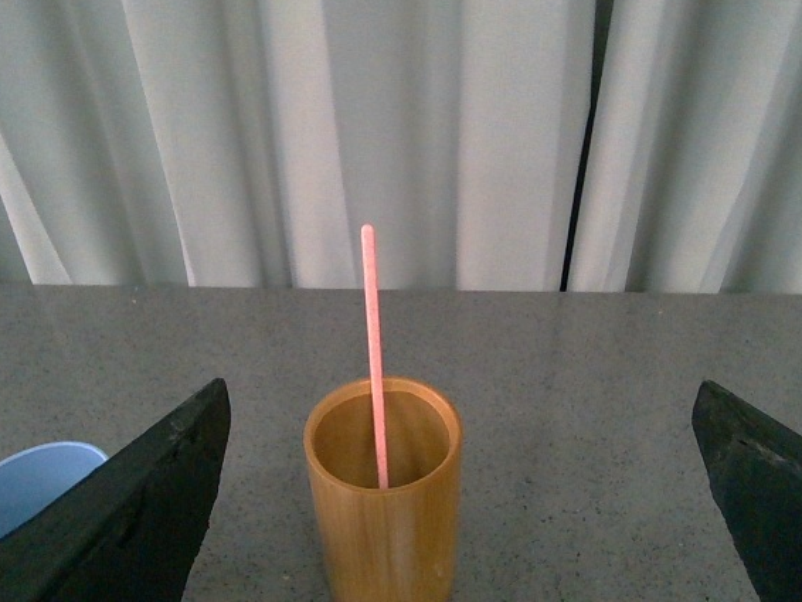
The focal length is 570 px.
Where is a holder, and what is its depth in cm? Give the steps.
Pixel: (383, 510)
Opposite edges: (311, 489), (458, 489)
Size in pixels = 458 - 311 = 147 px
Real size ≈ 7.2 cm
Distance = focal length · real size / size in pixels = 570 · 7.2 / 147 = 27.9 cm
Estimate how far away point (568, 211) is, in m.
0.608
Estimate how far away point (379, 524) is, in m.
0.264
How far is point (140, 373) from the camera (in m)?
0.522
